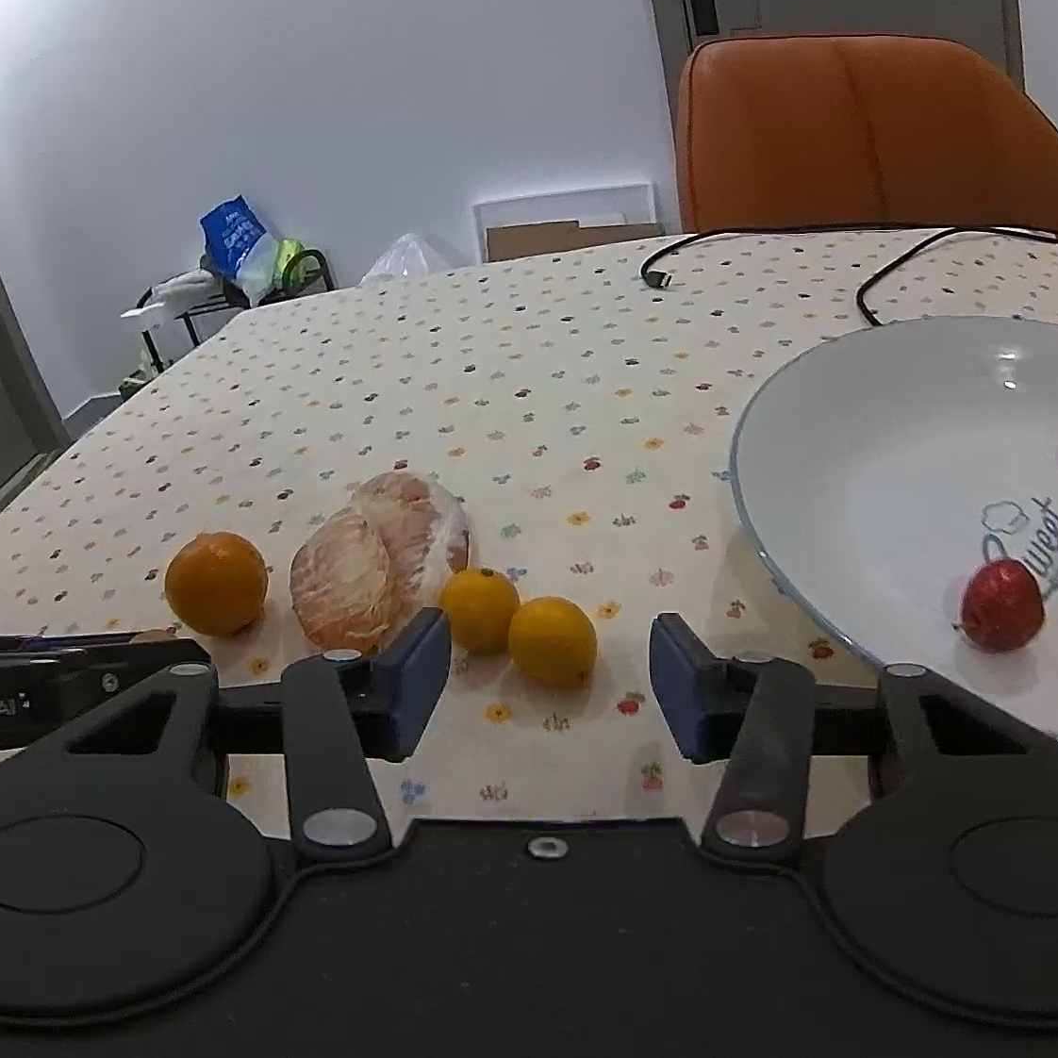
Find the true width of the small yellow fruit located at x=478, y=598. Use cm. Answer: 2.2
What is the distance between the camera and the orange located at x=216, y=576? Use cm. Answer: 22.1
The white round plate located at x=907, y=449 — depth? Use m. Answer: 0.237
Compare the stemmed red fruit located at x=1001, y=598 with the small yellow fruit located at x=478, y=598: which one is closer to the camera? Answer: stemmed red fruit
